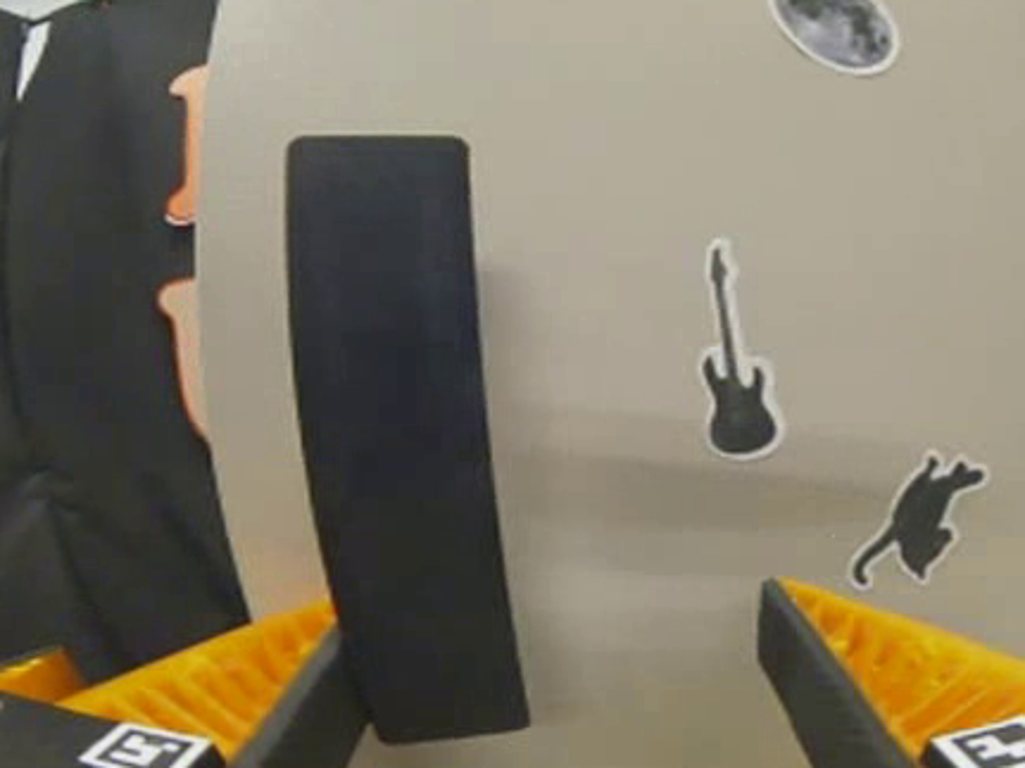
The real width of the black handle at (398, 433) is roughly 3.3 cm.
